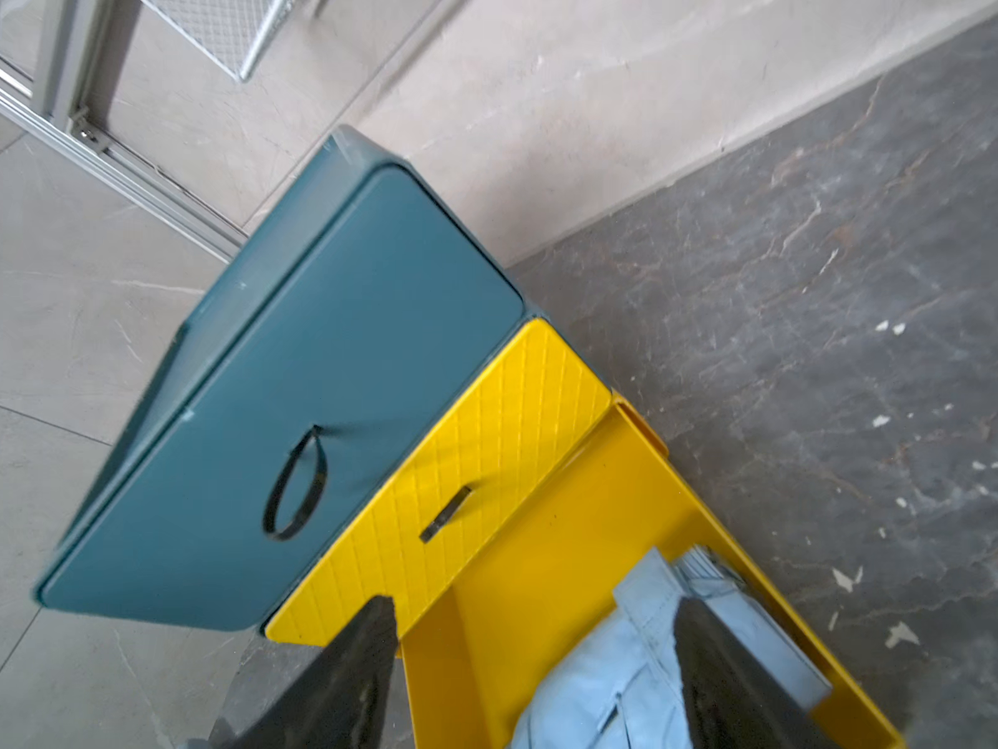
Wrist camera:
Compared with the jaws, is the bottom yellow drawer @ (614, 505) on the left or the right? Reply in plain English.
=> Relative to my fingers, the bottom yellow drawer @ (614, 505) is on my right.
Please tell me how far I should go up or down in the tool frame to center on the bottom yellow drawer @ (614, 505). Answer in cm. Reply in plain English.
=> In the gripper's own frame, the vertical correction needed to align with the bottom yellow drawer @ (614, 505) is 10.6 cm down.
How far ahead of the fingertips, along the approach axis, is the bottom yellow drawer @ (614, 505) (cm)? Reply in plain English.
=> To be level with the bottom yellow drawer @ (614, 505), the gripper must still advance 14.8 cm.
